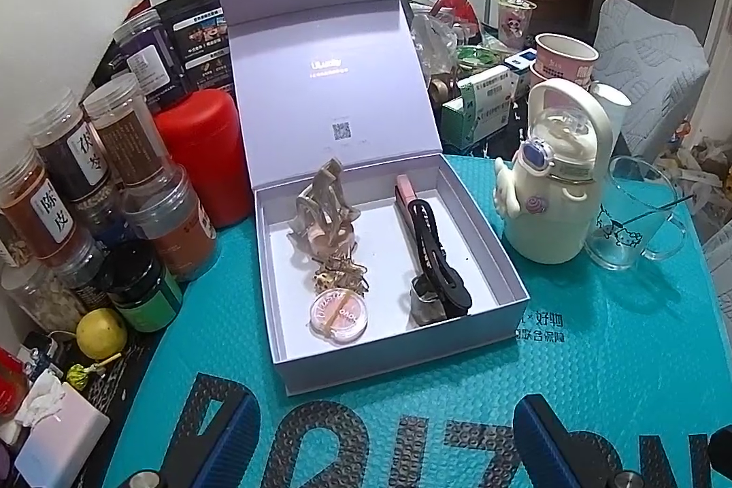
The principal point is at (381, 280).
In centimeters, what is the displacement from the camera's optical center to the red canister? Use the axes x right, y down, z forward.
(-19.2, -16.3, 39.1)
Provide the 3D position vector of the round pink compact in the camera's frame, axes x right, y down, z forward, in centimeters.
(-3.9, 3.1, 39.4)
